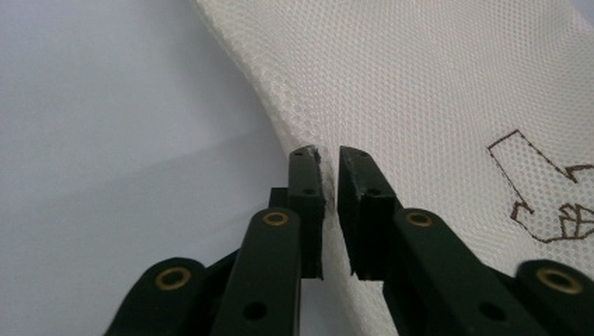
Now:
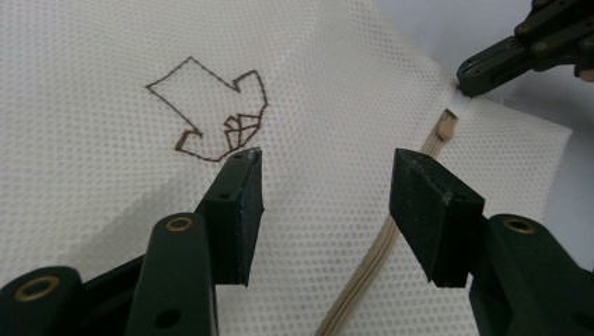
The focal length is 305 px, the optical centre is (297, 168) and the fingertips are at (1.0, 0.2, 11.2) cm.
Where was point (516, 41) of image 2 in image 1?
out of view
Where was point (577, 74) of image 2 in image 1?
out of view
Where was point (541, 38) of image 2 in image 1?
out of view
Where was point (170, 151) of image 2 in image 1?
[505, 217]
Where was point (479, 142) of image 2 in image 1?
out of view
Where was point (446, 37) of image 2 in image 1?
out of view
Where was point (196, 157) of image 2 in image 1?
[527, 231]
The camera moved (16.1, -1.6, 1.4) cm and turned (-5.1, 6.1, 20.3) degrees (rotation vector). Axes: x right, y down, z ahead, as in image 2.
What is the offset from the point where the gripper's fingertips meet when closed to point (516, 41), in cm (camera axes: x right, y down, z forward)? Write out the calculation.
Match in image 1: out of view, so can't triangulate
Depth ≈ 20.5 cm
Right of the camera ≈ 14.9 cm
Down from the camera ≈ -8.6 cm
Offset = (right, down, depth) − fingertips = (14.9, -8.6, 20.5) − (1.0, 0.2, 11.2) = (13.9, -8.8, 9.3) cm
Between the fingers? no
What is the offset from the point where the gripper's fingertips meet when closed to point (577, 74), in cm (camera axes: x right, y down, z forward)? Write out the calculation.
Match in image 1: out of view, so can't triangulate
Depth ≈ 19.3 cm
Right of the camera ≈ 17.9 cm
Down from the camera ≈ -6.0 cm
Offset = (right, down, depth) − fingertips = (17.9, -6.0, 19.3) − (1.0, 0.2, 11.2) = (16.9, -6.2, 8.1) cm
Between the fingers? no
